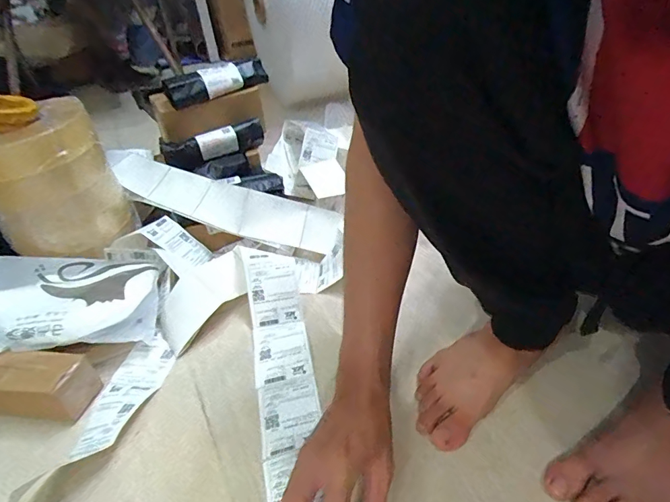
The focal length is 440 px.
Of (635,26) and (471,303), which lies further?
(471,303)

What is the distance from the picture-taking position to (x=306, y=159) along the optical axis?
36.93 inches

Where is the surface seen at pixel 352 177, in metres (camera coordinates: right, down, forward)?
(0.019, -0.079, 0.467)

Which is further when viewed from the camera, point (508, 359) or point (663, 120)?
point (508, 359)

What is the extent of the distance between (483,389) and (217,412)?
33.3 cm

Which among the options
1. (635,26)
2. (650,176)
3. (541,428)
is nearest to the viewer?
(635,26)

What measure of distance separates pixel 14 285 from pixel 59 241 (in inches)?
3.77

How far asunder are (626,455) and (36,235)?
2.707 feet

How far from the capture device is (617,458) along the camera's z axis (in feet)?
1.409

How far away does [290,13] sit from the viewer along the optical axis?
106.7 centimetres

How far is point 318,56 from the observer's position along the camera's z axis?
1180 mm

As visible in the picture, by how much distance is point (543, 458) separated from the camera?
470mm

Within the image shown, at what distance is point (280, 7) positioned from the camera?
42.46 inches

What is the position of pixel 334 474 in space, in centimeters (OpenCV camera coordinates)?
(0.0, 19.3, 37.8)

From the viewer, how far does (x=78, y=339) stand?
1.990ft

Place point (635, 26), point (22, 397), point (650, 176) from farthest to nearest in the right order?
point (22, 397), point (650, 176), point (635, 26)

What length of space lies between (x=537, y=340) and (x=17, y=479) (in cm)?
61.4

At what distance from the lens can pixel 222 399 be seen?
582mm

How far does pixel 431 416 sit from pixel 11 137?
67.4 cm

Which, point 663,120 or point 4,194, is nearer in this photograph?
point 663,120

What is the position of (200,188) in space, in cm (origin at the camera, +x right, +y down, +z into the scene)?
(-24.2, -11.4, 79.5)

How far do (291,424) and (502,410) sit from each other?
256 mm

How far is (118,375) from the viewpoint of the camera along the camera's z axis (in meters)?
0.620
